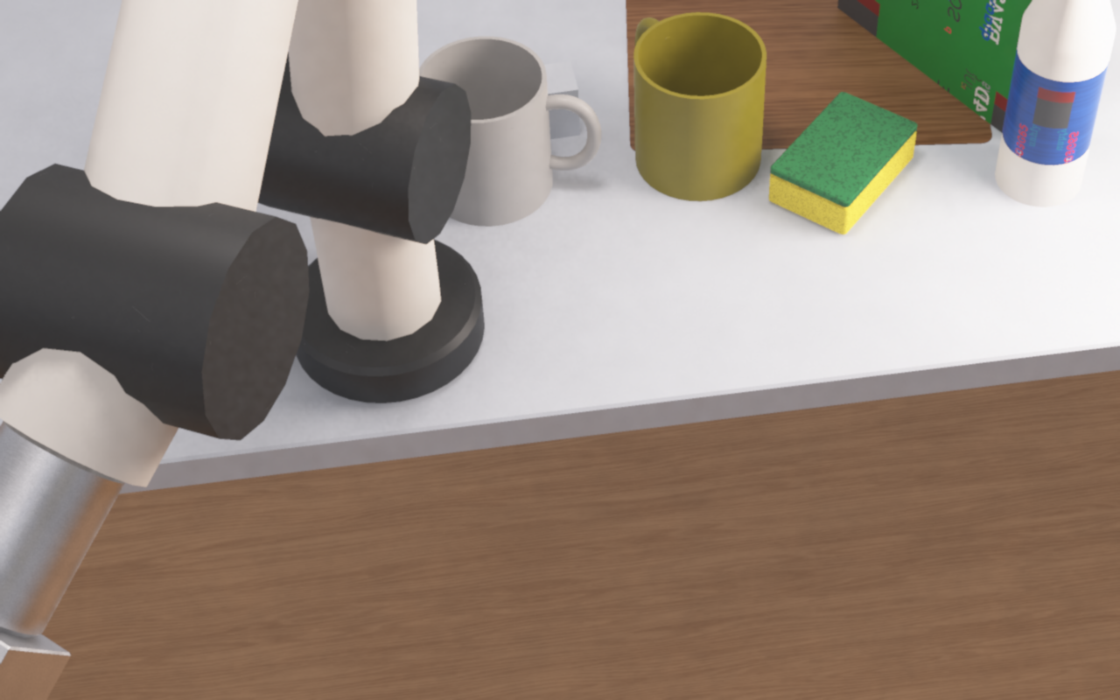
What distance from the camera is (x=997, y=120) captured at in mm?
1403

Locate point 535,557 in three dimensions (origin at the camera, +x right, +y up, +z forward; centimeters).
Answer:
(-2.7, -22.8, 213.9)

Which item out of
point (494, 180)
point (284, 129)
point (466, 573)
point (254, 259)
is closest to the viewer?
point (254, 259)

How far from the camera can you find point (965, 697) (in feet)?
6.571

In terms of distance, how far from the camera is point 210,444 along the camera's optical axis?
1.247m

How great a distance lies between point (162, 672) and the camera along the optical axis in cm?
206.1

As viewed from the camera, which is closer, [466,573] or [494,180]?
[494,180]

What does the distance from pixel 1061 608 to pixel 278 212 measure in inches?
42.17

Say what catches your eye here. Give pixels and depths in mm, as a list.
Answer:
- mug [514, 139]: 1311 mm

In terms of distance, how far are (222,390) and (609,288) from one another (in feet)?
1.811

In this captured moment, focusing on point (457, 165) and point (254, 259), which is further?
point (457, 165)

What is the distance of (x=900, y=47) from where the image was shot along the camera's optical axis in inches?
57.46

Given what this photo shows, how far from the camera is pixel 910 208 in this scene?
136.0 centimetres

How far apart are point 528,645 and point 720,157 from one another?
861 mm

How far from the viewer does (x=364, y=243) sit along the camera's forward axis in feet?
3.889

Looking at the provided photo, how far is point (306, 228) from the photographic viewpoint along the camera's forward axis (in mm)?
1371

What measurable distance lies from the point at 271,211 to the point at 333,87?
0.963 feet

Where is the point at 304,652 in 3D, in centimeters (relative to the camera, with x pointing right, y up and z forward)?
(-27.2, -32.2, 207.1)
